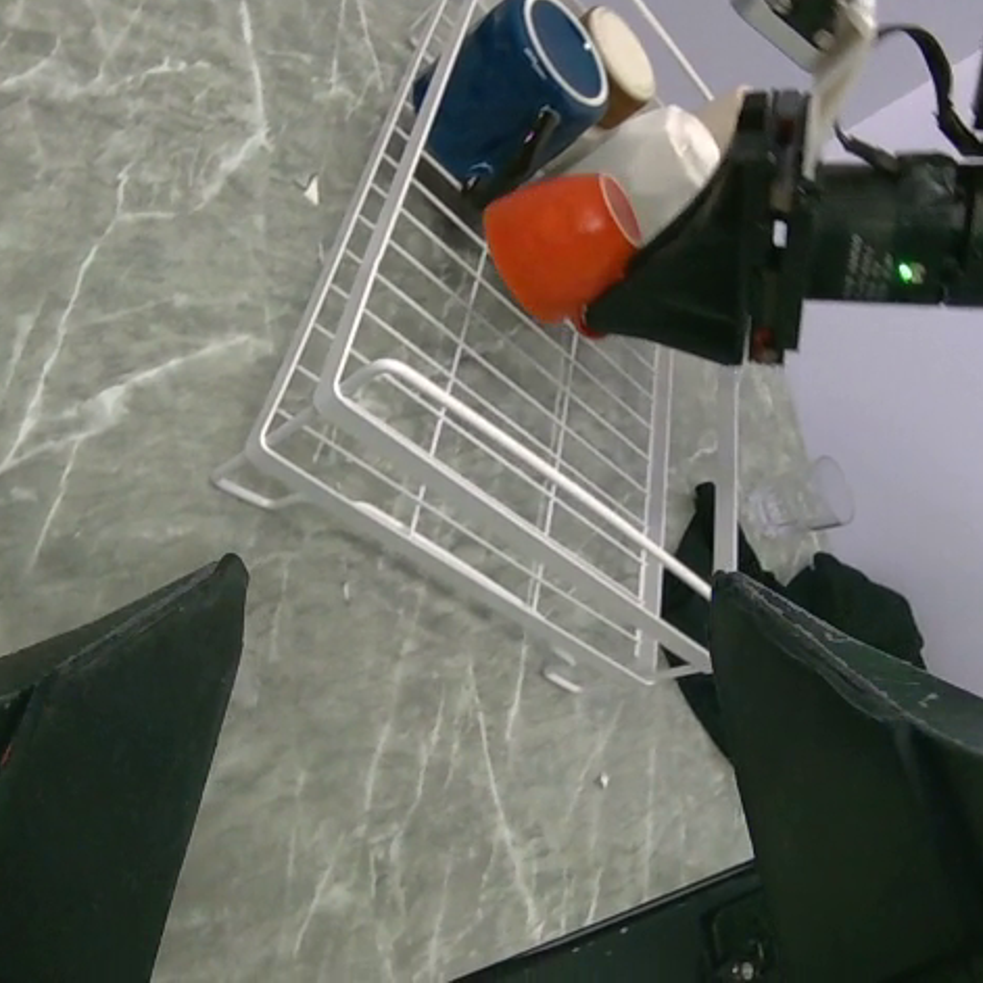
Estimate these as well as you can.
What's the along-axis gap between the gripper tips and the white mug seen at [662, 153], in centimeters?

36.4 cm

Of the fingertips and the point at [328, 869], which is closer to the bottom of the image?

the point at [328, 869]

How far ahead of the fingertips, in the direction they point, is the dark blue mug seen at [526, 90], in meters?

0.367 m

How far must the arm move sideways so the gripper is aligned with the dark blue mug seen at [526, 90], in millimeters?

right 11 mm

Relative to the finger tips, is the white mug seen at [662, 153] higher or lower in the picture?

higher

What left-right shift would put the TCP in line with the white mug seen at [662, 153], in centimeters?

right 8.9 cm

